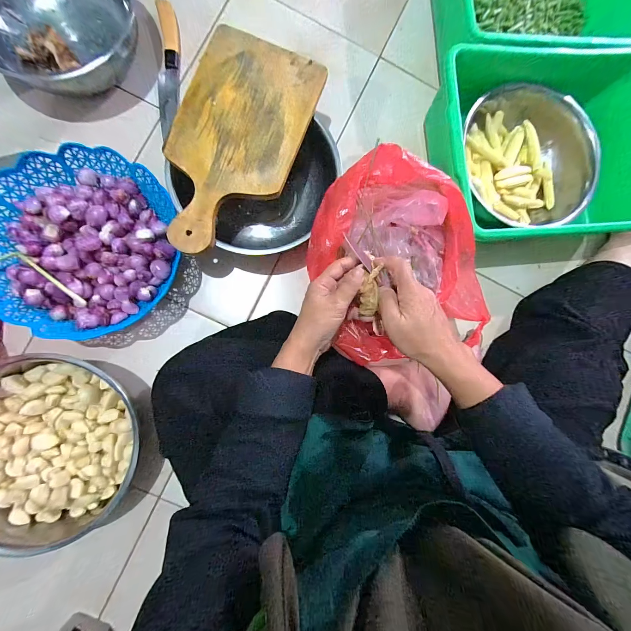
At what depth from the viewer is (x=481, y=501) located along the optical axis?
34.4 cm

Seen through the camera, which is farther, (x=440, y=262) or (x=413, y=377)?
(x=413, y=377)

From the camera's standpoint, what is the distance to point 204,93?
1.358ft

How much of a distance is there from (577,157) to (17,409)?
1026 millimetres

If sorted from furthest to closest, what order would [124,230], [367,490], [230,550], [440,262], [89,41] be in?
[89,41], [124,230], [440,262], [367,490], [230,550]

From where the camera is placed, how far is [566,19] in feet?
1.866

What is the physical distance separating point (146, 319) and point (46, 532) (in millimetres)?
337

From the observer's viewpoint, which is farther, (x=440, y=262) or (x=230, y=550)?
(x=440, y=262)

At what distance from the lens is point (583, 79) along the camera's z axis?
544mm

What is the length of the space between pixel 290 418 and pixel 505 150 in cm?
62.6

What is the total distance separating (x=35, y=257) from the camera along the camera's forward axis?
40.9 cm

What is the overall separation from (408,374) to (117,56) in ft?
2.394

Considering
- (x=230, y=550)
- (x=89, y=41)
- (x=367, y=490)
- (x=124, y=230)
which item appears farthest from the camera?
(x=89, y=41)

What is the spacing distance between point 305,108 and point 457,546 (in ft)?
1.771

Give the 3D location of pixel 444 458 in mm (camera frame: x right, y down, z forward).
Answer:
(178, 197, 386)

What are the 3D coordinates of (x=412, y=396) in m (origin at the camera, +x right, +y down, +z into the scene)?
(0.157, 0.131, 0.454)

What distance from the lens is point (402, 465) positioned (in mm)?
374

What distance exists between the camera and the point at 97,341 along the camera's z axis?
0.459 m

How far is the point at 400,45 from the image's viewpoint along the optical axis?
0.542 metres

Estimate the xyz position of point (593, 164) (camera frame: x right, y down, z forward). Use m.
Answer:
(0.512, -0.279, 0.516)

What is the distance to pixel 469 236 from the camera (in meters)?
0.392

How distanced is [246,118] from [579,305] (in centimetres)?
63.8
